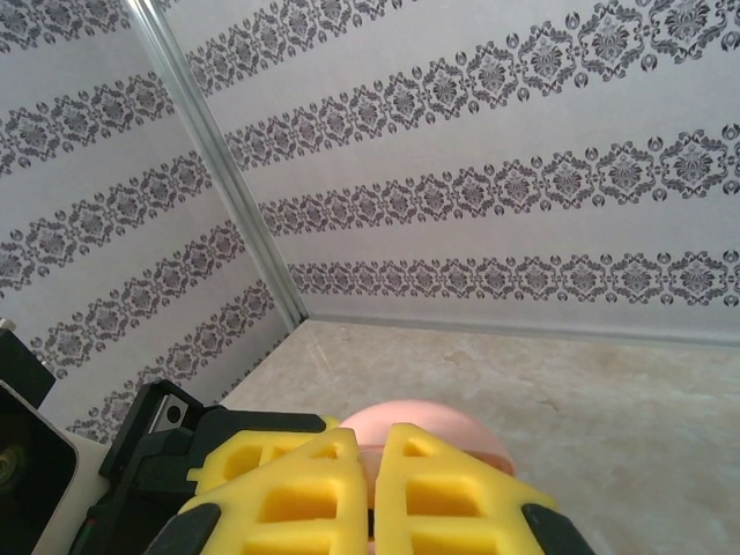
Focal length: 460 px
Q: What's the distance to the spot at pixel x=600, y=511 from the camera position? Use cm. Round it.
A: Somewhere near 39 centimetres.
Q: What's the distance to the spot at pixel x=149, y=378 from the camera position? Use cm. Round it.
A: Somewhere near 74 centimetres.
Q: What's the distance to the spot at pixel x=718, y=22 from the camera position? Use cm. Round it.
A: Somewhere near 38 centimetres.
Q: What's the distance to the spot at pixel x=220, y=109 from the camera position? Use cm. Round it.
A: Somewhere near 77 centimetres.
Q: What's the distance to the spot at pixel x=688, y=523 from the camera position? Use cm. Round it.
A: Somewhere near 36 centimetres.
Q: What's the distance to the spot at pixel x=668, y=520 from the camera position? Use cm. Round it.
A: Somewhere near 37 centimetres.
